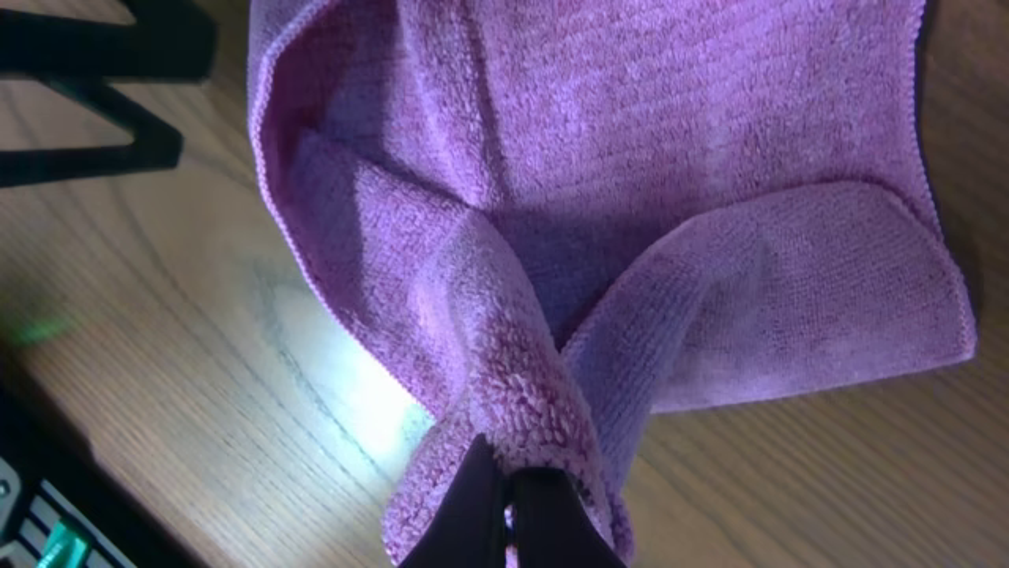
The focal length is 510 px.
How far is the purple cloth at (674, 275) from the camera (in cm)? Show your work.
Actual span ≈ 22.5 cm
Edges: (310, 281), (958, 272)
Apparent span = √((958 − 310)² + (281 − 272)²) = 648 px
Depth = focal length × actual span / apparent span = 510 × 22.5 / 648 = 17.7 cm
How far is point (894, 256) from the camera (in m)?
0.16
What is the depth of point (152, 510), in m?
0.28
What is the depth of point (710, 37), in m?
0.17
